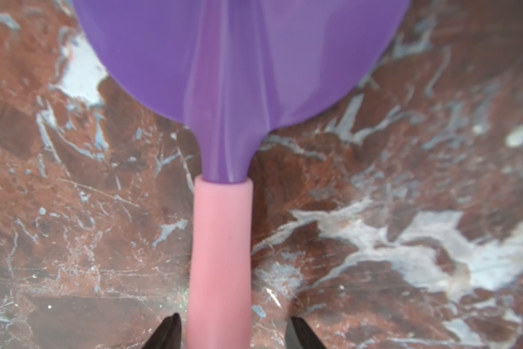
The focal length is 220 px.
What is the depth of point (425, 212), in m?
0.066
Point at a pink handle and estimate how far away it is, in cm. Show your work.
Location: (220, 257)
Edge pixels: (189, 286), (251, 288)
Apparent size = √((251 - 189)² + (288 - 286)²) = 62 px
Real size ≈ 2.0 cm
Depth = focal length × real size / apparent size = 220 × 2.0 / 62 = 7.1 cm
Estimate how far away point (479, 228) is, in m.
0.065
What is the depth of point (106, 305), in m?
0.127
